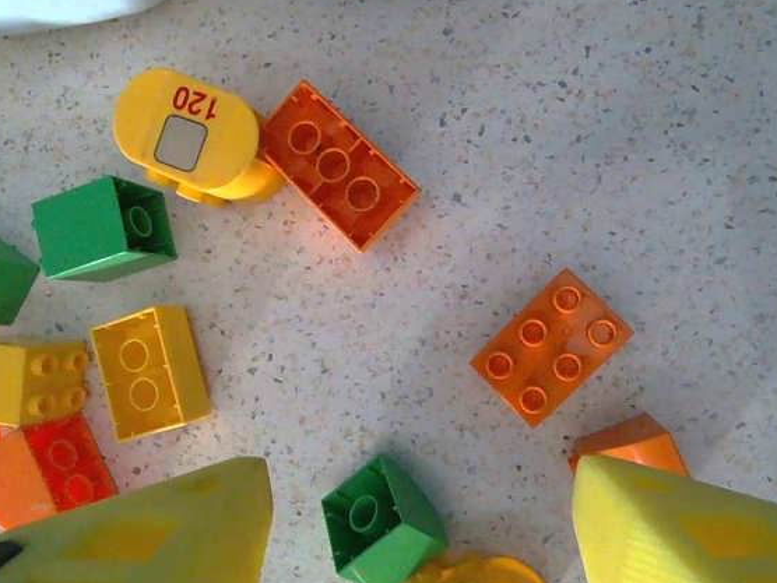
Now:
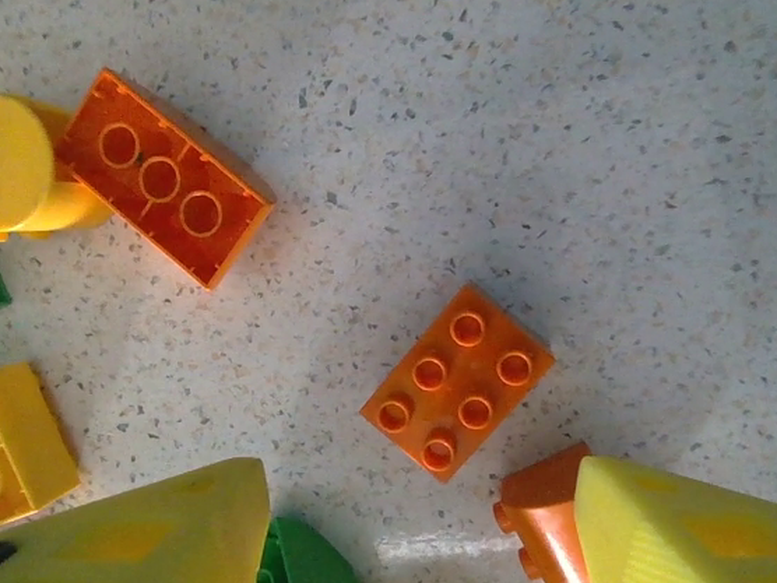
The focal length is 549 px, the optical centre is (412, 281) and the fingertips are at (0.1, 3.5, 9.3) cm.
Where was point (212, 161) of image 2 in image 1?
[378, 155]
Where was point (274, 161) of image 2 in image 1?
[414, 165]
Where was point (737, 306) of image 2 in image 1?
out of view
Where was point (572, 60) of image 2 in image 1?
[657, 110]
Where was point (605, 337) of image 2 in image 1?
[670, 327]
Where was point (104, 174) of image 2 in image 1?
[288, 157]
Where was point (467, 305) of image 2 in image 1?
[567, 281]
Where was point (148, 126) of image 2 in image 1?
[330, 125]
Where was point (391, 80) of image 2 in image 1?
[515, 113]
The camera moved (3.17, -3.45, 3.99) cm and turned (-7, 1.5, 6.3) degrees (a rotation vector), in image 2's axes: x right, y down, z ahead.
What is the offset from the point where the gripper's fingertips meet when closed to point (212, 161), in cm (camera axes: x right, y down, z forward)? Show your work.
Match in image 1: (378, 155)
Lens distortion: small
With the camera's turn undone = (378, 155) rotated by (7, -1.5, -6.3) degrees = (344, 87)
Shift in x = 344 - 212 = 132 px
Pixels from centre = 344 - 412 = -68 px
Depth = (focal length * move right - pixels from centre * move ahead) / shift = (549 * 3.17 - (-68) * 3.99) / 132 = (1740.33 - (-271.32)) / 132 = 2011.65 / 132 = 15.2 cm
Right of the camera = (x - centre x) * depth / focal length = (212 - 412) * 15.2 / 549 = -5.5 cm
Down from the camera = (y - centre y) * depth / focal length = (161 - 281) * 15.2 / 549 = -3.3 cm
From the fingertips = (right, down, depth) - fingertips = (-5.5, -3.3, 15.2) - (0.1, 3.5, 9.3) = (-5.6, -6.8, 5.9) cm
Would closing now pinch that exact spot? no
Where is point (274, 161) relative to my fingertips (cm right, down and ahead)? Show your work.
Match in image 1: (414, 165)
Lens distortion: small
With the camera's turn undone = (414, 165) rotated by (7, -1.5, -6.3) degrees = (382, 94)
Shift in x = 382 - 274 = 108 px
Pixels from centre = 382 - 412 = -30 px
Depth = (focal length * move right - pixels from centre * move ahead) / shift = (549 * 3.17 - (-30) * 3.99) / 108 = (1740.33 - (-119.7)) / 108 = 1860.03 / 108 = 17.2 cm
Right of the camera = (x - centre x) * depth / focal length = (274 - 412) * 17.2 / 549 = -4.3 cm
Down from the camera = (y - centre y) * depth / focal length = (161 - 281) * 17.2 / 549 = -3.8 cm
From the fingertips = (right, down, depth) - fingertips = (-4.3, -3.8, 17.2) - (0.1, 3.5, 9.3) = (-4.4, -7.3, 7.9) cm
Would closing now pinch that exact spot? no
